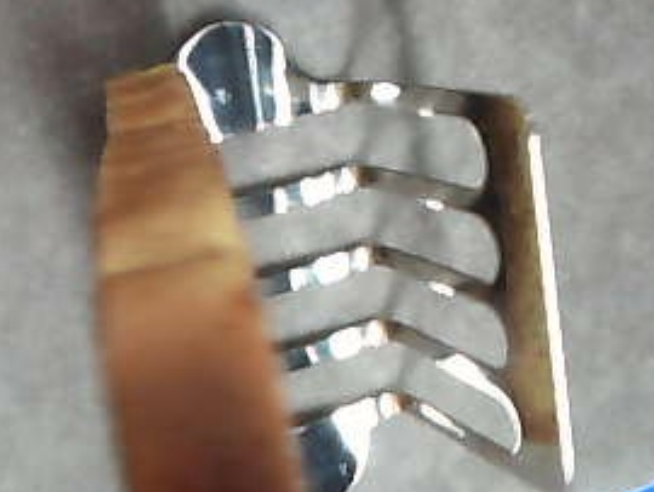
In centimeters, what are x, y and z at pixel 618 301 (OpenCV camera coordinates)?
(7.5, 1.5, 29.0)

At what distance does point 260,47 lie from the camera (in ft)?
0.79

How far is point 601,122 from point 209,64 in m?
0.10

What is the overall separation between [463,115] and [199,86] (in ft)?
0.19

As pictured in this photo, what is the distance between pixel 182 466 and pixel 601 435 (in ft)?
0.72

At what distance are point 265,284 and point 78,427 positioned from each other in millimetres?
54

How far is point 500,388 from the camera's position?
231mm

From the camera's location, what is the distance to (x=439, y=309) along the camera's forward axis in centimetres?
27.1

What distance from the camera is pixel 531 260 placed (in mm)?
211

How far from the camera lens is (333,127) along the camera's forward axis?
0.25 metres

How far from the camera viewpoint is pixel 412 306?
0.27 m

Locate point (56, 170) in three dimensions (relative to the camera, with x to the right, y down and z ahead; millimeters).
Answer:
(-57, -16, 232)

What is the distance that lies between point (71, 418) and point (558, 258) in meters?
0.13

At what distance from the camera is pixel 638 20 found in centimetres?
27.5

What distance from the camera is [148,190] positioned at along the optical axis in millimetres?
124

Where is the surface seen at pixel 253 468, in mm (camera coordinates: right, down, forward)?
(-7, 20, 99)

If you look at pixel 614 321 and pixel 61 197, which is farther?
pixel 614 321

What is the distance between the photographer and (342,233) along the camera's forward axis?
10.17 inches

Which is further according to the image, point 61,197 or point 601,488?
point 601,488
